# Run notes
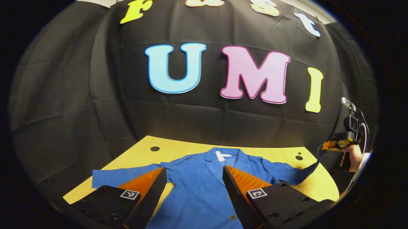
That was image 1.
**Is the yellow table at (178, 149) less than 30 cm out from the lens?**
no

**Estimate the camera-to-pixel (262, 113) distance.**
From where the picture was taken, pixel (262, 113) is about 59.7 cm away.

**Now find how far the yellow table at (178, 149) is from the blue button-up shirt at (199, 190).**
The real-world distance between the blue button-up shirt at (199, 190) and the yellow table at (178, 149) is approximately 34.8 cm.

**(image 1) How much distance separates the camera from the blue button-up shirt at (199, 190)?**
The range from the camera to the blue button-up shirt at (199, 190) is 35.6 cm.

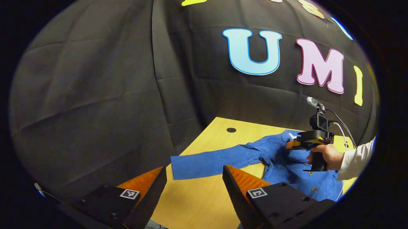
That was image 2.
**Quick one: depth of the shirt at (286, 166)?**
Along the camera's viewing axis, the shirt at (286, 166) is 36.6 cm out.

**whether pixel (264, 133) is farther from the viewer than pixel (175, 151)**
no

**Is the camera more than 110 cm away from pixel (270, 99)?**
no

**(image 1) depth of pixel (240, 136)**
Pixel (240, 136) has a depth from the camera of 67.3 cm.

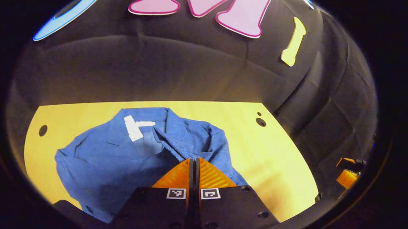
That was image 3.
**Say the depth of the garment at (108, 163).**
The estimated depth of the garment at (108, 163) from the camera is 20.5 cm.

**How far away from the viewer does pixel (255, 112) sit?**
Pixel (255, 112) has a depth from the camera of 58.3 cm.

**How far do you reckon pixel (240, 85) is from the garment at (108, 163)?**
The Euclidean distance from pixel (240, 85) to the garment at (108, 163) measures 50.3 cm.

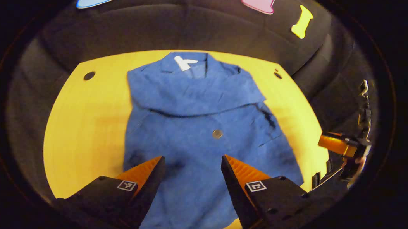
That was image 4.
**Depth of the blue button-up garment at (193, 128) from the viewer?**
The blue button-up garment at (193, 128) appears at a camera distance of 27.8 cm.

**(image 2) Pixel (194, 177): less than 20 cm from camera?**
no

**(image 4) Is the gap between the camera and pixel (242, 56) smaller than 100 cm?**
yes

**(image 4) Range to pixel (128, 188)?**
Looking through the camera, pixel (128, 188) is about 6.0 cm away.

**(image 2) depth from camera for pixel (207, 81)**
Along the camera's viewing axis, pixel (207, 81) is 78.8 cm out.

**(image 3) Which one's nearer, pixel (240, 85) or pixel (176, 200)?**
Of pixel (240, 85) and pixel (176, 200), the camera is closer to pixel (176, 200).

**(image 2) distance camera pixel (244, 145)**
Along the camera's viewing axis, pixel (244, 145) is 53.5 cm out.

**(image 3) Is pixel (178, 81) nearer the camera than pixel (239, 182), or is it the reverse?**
Weighing pixel (178, 81) against pixel (239, 182) for camera distance, the nearer is pixel (239, 182).

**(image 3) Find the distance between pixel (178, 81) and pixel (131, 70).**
The direct distance between pixel (178, 81) and pixel (131, 70) works out to 14.6 cm.

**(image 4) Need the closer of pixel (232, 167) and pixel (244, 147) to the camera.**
Checking pixel (232, 167) against pixel (244, 147), the one with less depth is pixel (232, 167).

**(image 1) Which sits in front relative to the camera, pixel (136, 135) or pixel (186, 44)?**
Of pixel (136, 135) and pixel (186, 44), the lower depth value goes to pixel (186, 44).

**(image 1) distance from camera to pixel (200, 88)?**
The camera sees pixel (200, 88) at a depth of 62.2 cm.

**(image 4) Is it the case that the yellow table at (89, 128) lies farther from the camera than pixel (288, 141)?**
no

